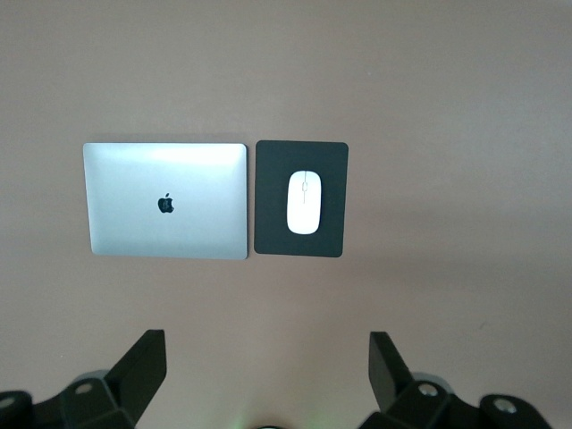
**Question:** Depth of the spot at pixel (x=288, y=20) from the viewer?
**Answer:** around 22.9 in

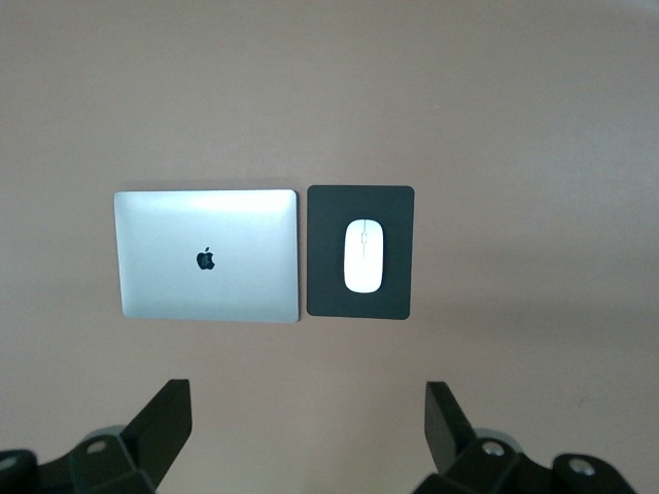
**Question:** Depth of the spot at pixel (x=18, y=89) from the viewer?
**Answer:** around 25.6 in

